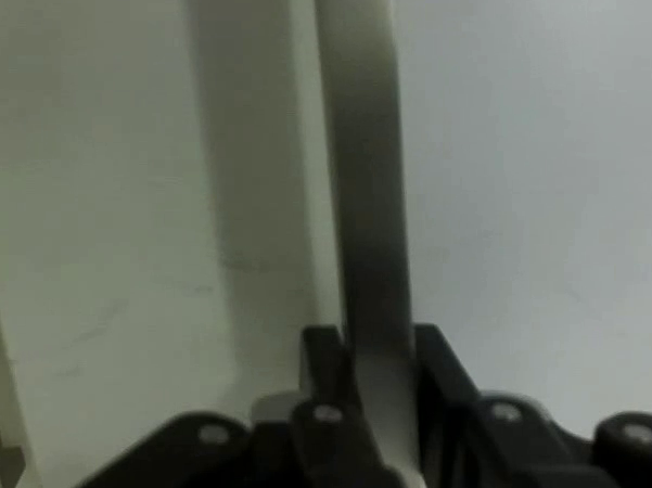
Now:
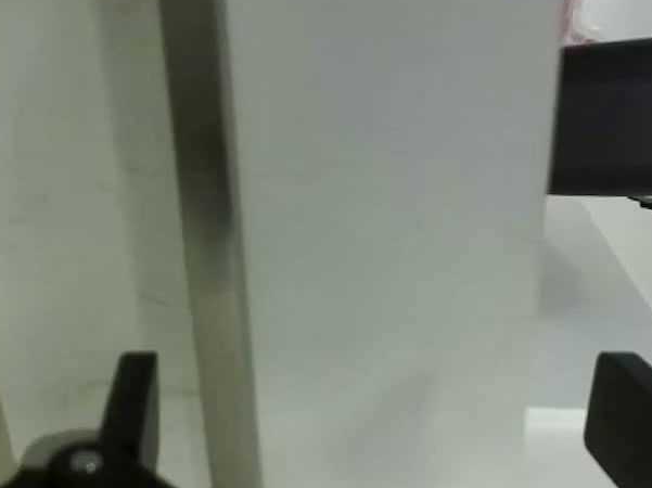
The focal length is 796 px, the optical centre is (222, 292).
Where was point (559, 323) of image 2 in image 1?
hidden
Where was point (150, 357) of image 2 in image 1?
on the gripper
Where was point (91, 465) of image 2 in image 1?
on the gripper
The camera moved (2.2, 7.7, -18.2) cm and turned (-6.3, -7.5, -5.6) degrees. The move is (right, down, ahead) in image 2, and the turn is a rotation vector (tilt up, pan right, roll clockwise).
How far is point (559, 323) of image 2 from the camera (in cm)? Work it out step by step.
Same point in image 1: hidden, so can't triangulate
Estimated depth ≈ 72.5 cm
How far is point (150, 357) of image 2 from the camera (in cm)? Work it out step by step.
Same point in image 1: it moves with the camera, so can't triangulate
Estimated depth ≈ 15.1 cm
